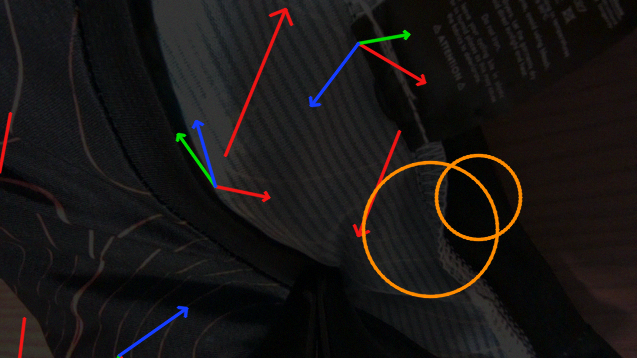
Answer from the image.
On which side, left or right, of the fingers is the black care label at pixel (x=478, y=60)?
Right
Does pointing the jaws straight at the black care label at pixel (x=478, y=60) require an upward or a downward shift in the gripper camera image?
Up
